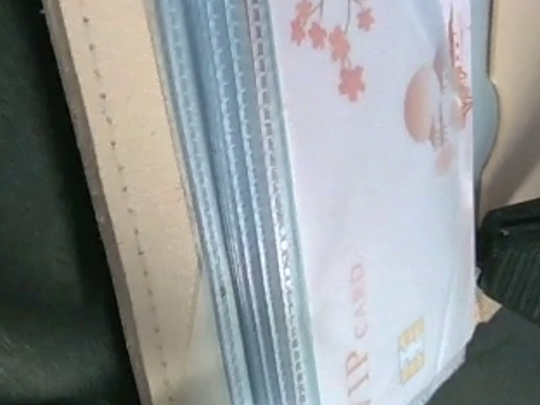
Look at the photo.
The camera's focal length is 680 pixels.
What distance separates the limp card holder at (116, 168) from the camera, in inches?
The camera is 3.4 inches from the limp card holder at (116, 168).
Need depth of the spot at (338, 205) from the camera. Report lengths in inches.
Maybe 4.2 inches.
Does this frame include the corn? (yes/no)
no
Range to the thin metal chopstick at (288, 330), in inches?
The camera can't see the thin metal chopstick from here.
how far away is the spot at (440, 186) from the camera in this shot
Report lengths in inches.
It's about 5.2 inches away.
